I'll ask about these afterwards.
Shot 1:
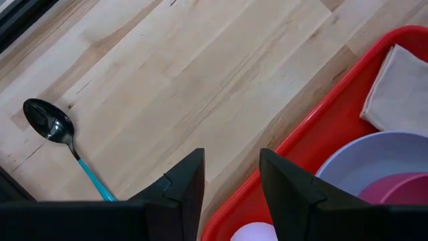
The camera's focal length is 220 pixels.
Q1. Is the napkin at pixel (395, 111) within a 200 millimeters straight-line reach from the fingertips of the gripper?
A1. No

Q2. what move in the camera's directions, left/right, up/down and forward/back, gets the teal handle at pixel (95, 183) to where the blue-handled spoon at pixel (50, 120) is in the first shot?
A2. 48 millimeters to the left, 82 millimeters up, 17 millimeters back

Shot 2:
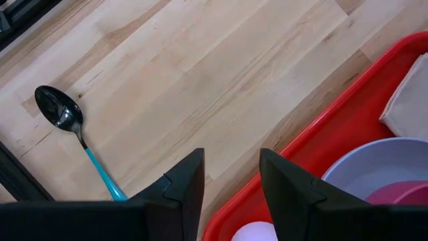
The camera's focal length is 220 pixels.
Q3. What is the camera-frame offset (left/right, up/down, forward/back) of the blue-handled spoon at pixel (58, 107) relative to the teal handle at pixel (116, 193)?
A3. 65 millimeters to the left, 113 millimeters up, 18 millimeters back

